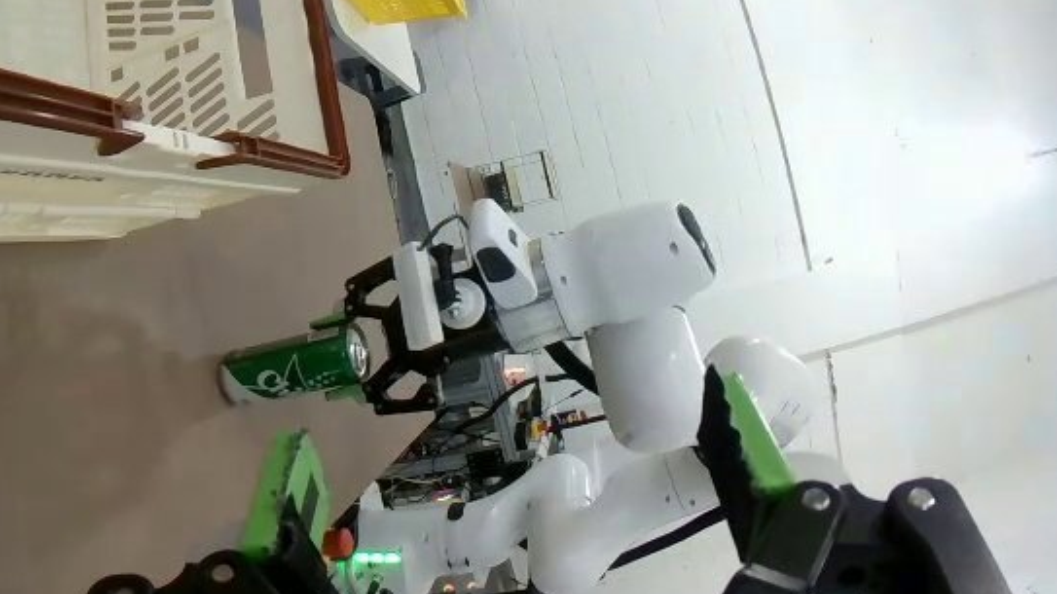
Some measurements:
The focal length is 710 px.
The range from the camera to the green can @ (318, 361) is 59 centimetres.
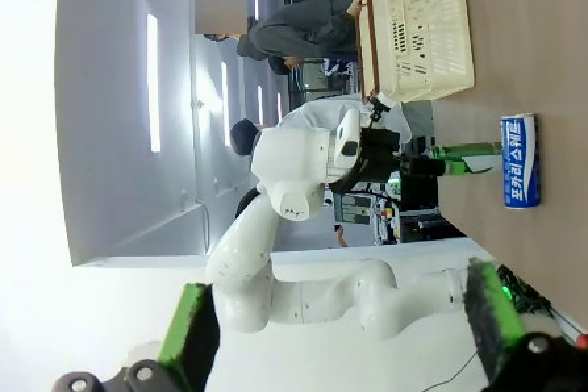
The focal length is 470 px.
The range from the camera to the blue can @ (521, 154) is 64 centimetres.
